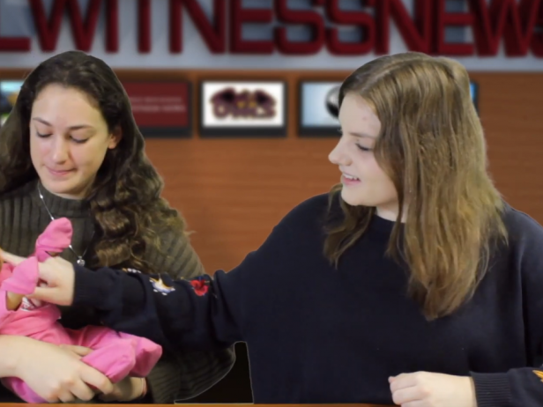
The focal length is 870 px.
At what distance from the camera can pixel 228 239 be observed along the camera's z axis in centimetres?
532

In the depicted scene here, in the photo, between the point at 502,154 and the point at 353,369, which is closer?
the point at 353,369

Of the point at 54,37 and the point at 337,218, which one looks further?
the point at 54,37

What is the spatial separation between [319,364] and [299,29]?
3924 millimetres

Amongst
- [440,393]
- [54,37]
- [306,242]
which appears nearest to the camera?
[440,393]

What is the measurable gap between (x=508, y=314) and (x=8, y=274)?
2.96 ft

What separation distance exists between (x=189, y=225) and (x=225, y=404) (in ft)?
12.6

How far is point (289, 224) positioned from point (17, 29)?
12.2 feet

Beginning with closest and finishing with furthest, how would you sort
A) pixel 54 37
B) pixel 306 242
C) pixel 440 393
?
pixel 440 393, pixel 306 242, pixel 54 37

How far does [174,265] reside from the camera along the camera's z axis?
1.78 meters

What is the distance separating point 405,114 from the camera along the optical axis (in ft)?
4.75

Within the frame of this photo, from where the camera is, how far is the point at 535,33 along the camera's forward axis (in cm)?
548

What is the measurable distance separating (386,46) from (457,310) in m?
3.96

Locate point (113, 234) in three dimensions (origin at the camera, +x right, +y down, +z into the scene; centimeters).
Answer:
(-31, 6, 170)

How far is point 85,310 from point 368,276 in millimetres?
560

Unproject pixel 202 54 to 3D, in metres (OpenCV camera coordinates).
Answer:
(-0.41, -0.88, 5.13)

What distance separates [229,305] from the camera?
1.66 metres

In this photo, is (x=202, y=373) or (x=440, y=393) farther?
(x=202, y=373)

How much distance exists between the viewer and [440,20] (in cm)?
527

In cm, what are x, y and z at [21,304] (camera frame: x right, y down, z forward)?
(-46, 19, 159)

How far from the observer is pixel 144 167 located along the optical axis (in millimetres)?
1795

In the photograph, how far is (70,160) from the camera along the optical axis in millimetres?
1653

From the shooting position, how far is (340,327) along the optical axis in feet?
5.08
